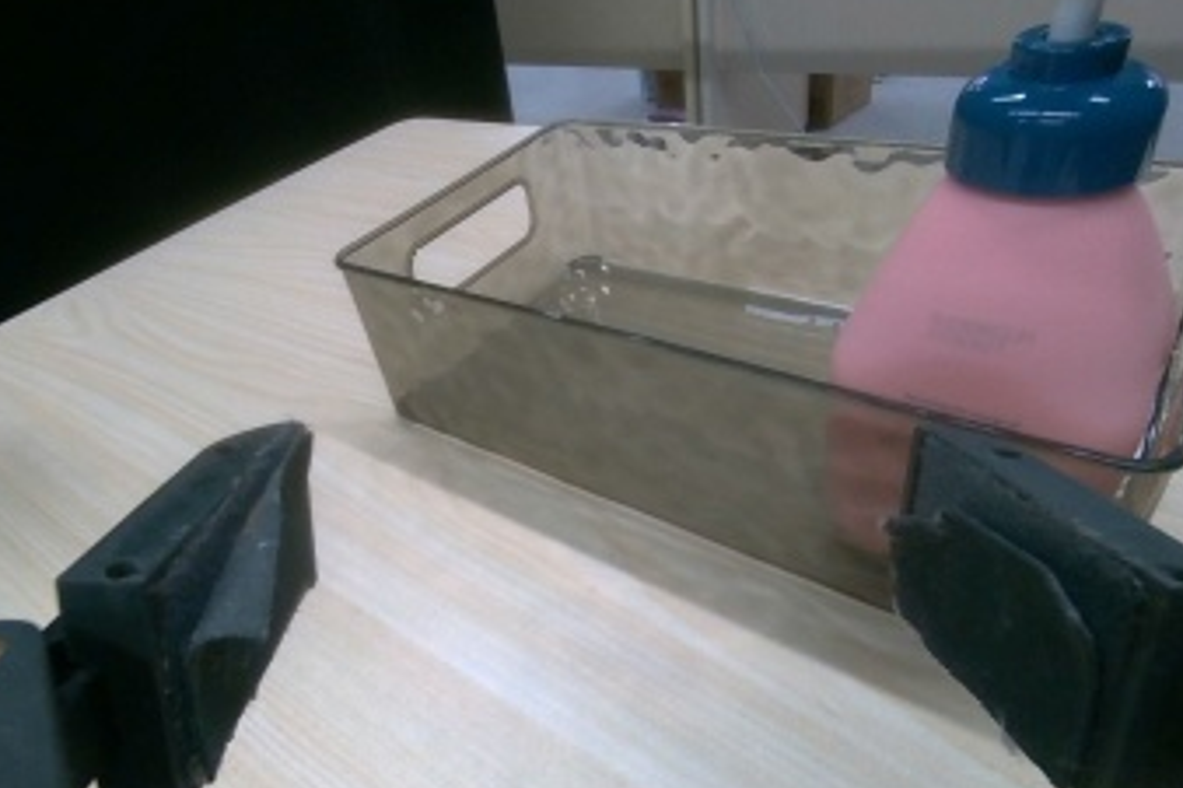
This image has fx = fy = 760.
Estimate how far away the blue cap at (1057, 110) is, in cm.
14.1
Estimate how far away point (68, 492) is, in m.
0.34
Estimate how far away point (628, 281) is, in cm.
38.7
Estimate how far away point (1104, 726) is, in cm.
6.8
